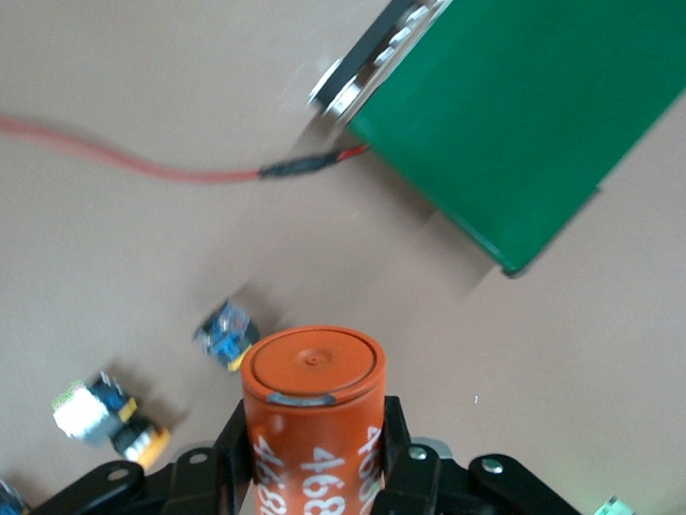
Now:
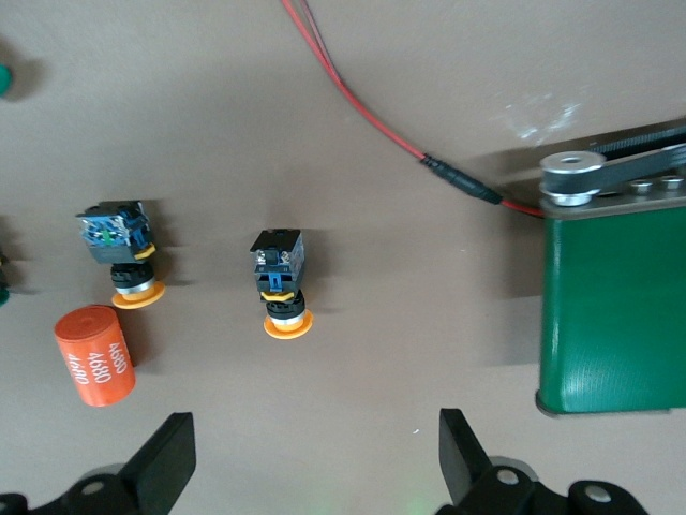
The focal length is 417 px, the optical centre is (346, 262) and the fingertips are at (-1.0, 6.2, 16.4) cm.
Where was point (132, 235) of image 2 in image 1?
[108, 405]
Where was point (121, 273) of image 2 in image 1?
[120, 440]
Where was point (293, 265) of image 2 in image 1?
[233, 325]
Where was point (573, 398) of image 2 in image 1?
[518, 247]
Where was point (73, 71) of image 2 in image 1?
out of view
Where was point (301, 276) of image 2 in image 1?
[254, 331]
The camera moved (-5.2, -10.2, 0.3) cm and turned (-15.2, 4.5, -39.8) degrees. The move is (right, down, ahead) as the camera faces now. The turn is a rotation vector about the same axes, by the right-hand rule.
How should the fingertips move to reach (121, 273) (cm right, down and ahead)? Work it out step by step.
Match in image 1: (120, 440)
Lens distortion: small
Corrected for the turn = (120, 440) rotated by (15.2, -4.5, 39.8) degrees = (56, 137)
Disparity in y = 137 − 273 = -136 px
Pixels from centre = 137 − 262 = -125 px
Depth = (focal length × move down − pixels from centre × move ahead) / disparity = (417 × (-10.2) − (-125) × 0.3) / (-136) = (-4253.4 − (-37.5)) / (-136) = -4215.9 / (-136) = 31.0 cm
Right of the camera ≈ -16.9 cm
Down from the camera ≈ 0.8 cm
Offset = (right, down, depth) − fingertips = (-16.9, 0.8, 31.0) − (-1.0, 6.2, 16.4) = (-15.9, -5.4, 14.6) cm
Between the fingers? no
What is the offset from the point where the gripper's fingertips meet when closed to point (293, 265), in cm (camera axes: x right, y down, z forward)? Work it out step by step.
Match in image 1: (233, 325)
Lens distortion: small
Corrected for the turn = (233, 325) rotated by (15.2, -4.5, 39.8) degrees = (220, 120)
Disparity in y = 120 − 265 = -145 px
Pixels from centre = 120 − 262 = -142 px
Depth = (focal length × move down − pixels from centre × move ahead) / disparity = (417 × (-10.2) − (-142) × 0.3) / (-145) = (-4253.4 − (-42.6)) / (-145) = -4210.8 / (-145) = 29.0 cm
Right of the camera = (x − centre x) × depth / focal length = (293 − 346) × 29.0 / 417 = -3.7 cm
Down from the camera = (y − centre y) × depth / focal length = (265 − 262) × 29.0 / 417 = 0.2 cm
Offset = (right, down, depth) − fingertips = (-3.7, 0.2, 29.0) − (-1.0, 6.2, 16.4) = (-2.7, -6.0, 12.6) cm
Between the fingers? no
